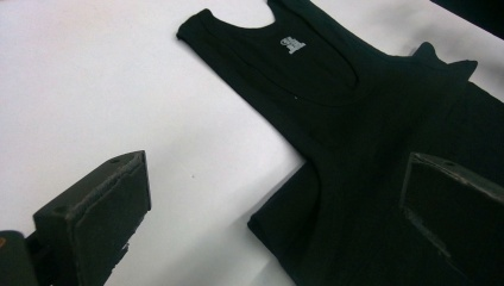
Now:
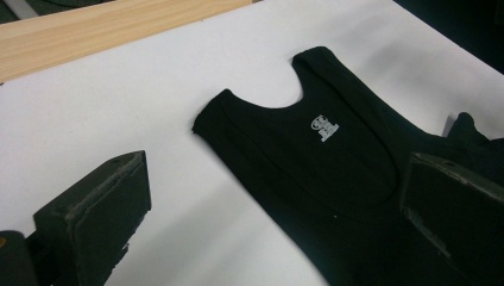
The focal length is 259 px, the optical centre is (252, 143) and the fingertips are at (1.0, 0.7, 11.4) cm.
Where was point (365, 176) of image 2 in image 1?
[326, 78]
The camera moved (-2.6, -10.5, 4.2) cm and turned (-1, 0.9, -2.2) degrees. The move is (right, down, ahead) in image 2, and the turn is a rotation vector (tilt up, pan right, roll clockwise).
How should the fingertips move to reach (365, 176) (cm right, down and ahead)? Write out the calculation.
In image 1: (326, 78)
Lens distortion: small
Corrected for the turn = (326, 78) rotated by (1, -0.9, 2.2) degrees = (324, 76)
Parallax in y = 76 − 176 = -100 px
Pixels from centre = 76 − 143 = -67 px
Depth = (focal length × move down − pixels from centre × move ahead) ÷ parallax = (259 × (-10.5) − (-67) × 4.2) ÷ (-100) = (-2719.5 − (-281.4)) ÷ (-100) = -2438.1 ÷ (-100) = 24.4 cm
Right of the camera = (x − centre x) × depth ÷ focal length = (365 − 252) × 24.4 ÷ 259 = 10.6 cm
Down from the camera = (y − centre y) × depth ÷ focal length = (176 − 143) × 24.4 ÷ 259 = 3.1 cm
Offset = (right, down, depth) − fingertips = (10.6, 3.1, 24.4) − (1.0, 0.7, 11.4) = (9.6, 2.4, 13.0) cm
Between the fingers? no
